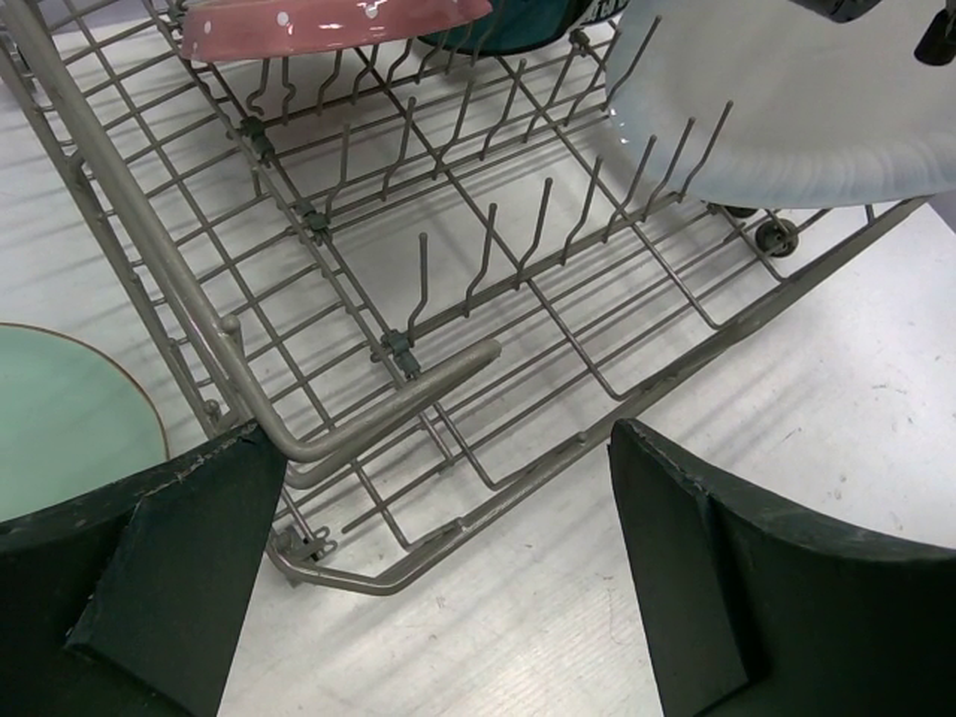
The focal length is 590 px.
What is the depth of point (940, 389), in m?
0.52
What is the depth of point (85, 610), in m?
0.07
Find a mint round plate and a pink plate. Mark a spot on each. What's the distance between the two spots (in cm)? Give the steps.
Mint round plate: pixel (81, 429), depth ≈ 34.0 cm
Pink plate: pixel (224, 30), depth ≈ 31.1 cm
Gap across the image ≈ 23.7 cm
Depth gap = 34.0 - 31.1 = 2.9 cm
Total distance = √(gap across the image² + depth gap²) = √(23.7² + 2.9²) = 23.9 cm
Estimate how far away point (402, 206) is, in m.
0.45
